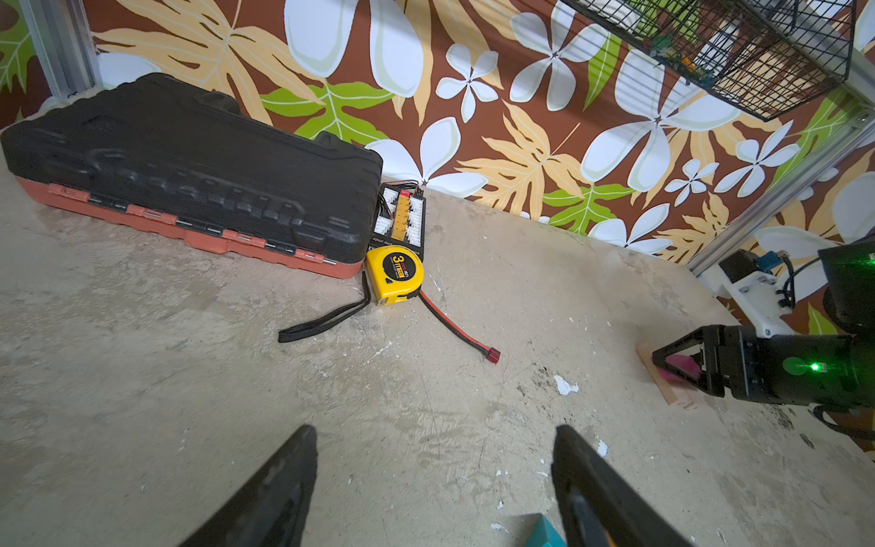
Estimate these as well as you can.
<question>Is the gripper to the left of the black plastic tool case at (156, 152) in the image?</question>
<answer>No.</answer>
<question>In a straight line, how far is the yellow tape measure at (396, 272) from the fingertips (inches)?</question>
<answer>9.0</answer>
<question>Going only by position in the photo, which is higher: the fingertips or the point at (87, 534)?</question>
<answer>The fingertips.</answer>
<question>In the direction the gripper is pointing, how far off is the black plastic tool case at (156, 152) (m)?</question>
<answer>0.210</answer>
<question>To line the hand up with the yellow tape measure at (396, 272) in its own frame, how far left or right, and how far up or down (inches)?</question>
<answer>1.4 left, 2.2 down</answer>
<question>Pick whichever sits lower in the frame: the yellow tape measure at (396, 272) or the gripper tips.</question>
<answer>The gripper tips.</answer>
